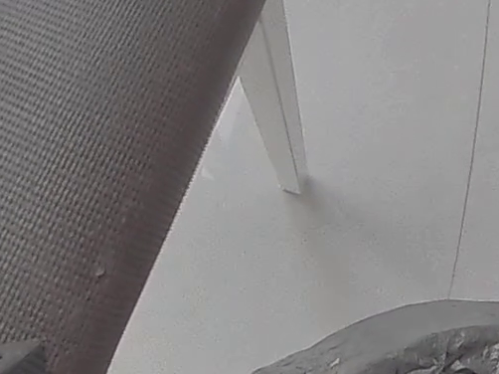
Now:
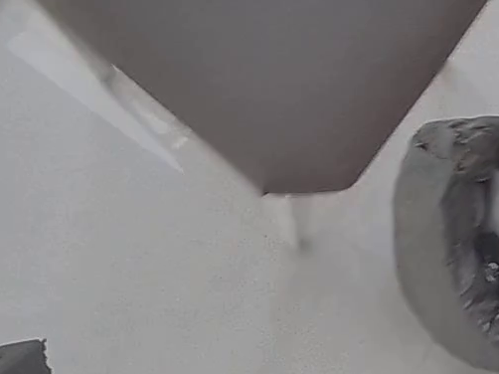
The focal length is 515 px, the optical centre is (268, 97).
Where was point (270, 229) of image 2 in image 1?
out of view
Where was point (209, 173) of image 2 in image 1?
out of view
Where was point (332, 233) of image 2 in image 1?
out of view
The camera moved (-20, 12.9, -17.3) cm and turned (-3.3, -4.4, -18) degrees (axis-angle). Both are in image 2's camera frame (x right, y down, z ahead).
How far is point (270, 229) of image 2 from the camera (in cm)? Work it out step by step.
Match in image 1: out of view, so can't triangulate
Depth ≈ 66.0 cm
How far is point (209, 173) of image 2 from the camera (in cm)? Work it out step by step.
Match in image 1: out of view, so can't triangulate
Depth ≈ 69.9 cm
